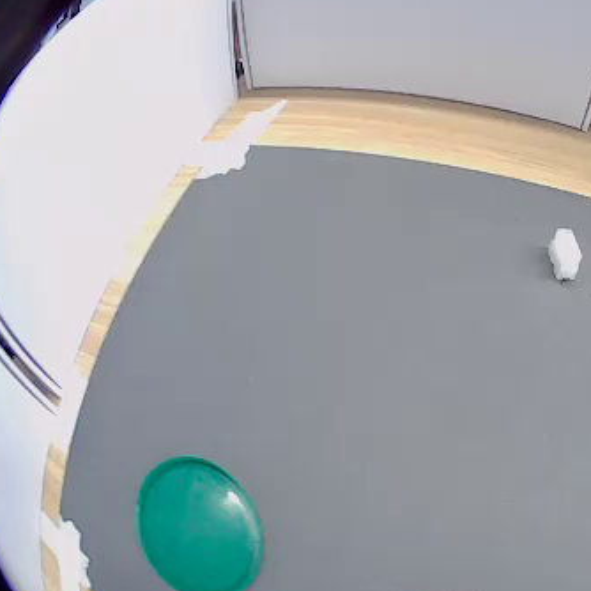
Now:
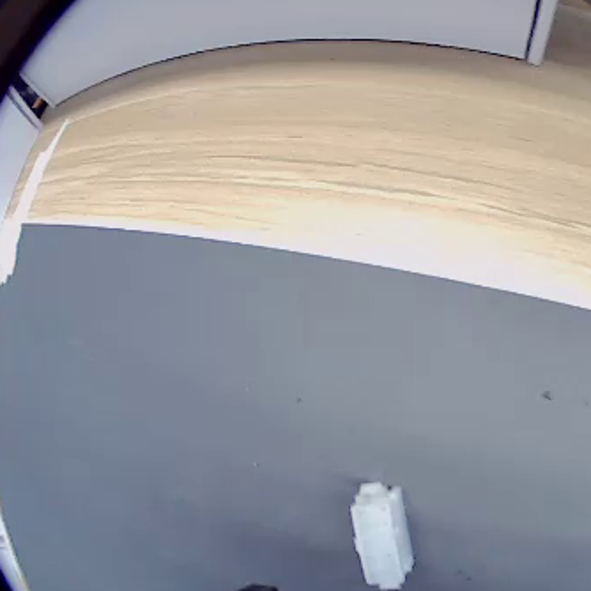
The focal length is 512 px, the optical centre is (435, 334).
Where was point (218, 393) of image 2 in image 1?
[474, 216]
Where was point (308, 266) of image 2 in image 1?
[512, 181]
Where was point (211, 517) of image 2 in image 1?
[469, 265]
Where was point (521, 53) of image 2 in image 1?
[578, 125]
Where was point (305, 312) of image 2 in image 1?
[513, 194]
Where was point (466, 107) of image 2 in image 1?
[561, 142]
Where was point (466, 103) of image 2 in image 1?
[560, 141]
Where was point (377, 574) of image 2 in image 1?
[568, 263]
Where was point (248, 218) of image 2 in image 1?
[478, 163]
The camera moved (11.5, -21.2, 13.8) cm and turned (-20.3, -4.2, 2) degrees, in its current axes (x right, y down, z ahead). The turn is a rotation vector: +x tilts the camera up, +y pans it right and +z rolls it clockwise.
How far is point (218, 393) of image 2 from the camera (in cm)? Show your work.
Match in image 1: (474, 216)
Lens distortion: too large to triangulate
Depth ≈ 14.7 cm
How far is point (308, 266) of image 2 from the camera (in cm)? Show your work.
Match in image 1: (512, 181)
Lens distortion: too large to triangulate
Depth ≈ 15.3 cm
